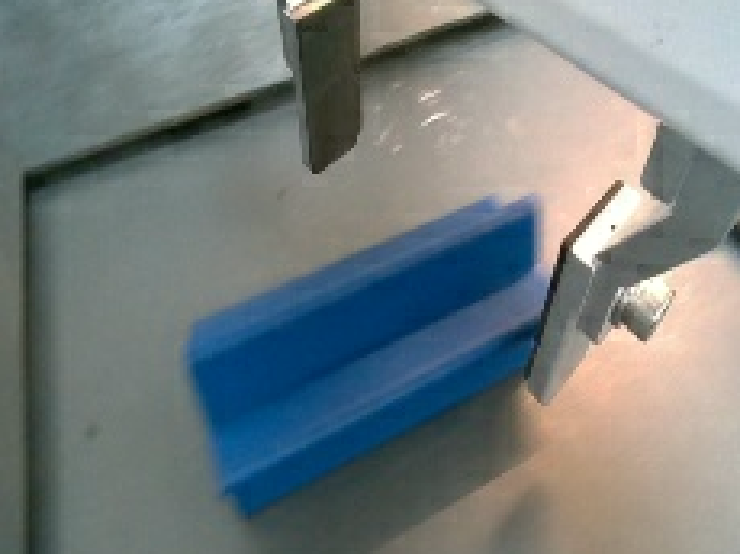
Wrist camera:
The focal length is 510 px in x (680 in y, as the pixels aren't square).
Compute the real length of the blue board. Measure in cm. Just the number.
9.7
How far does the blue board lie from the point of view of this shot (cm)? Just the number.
13.1
